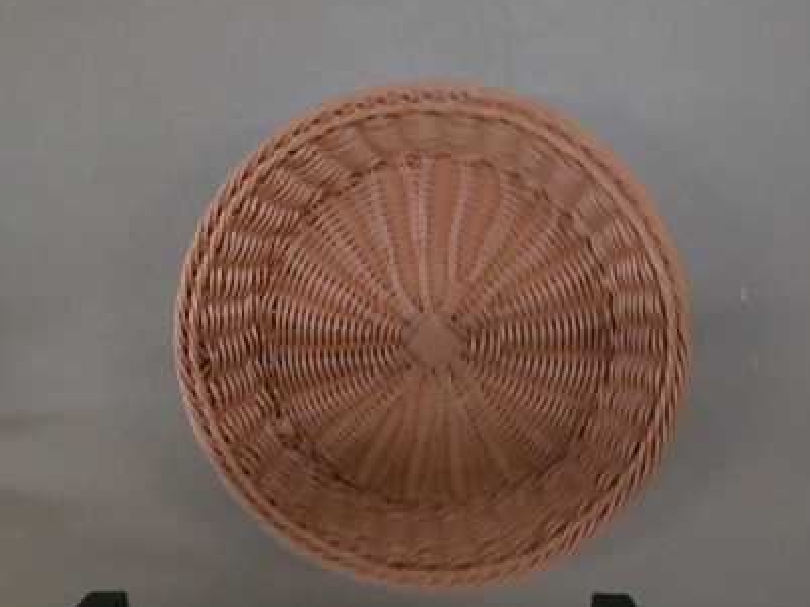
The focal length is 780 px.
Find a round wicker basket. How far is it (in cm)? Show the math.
Location: (434, 329)
Edge pixels: (251, 153), (613, 515)
Apparent span = sqrt((613 - 251)^2 + (515 - 153)^2) = 512 px
True span ≈ 29.0 cm
Depth = focal length * true span / apparent span = 780 * 29.0 / 512 = 44.2 cm
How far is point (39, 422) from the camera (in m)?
0.528
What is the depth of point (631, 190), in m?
0.418
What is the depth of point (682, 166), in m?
0.467
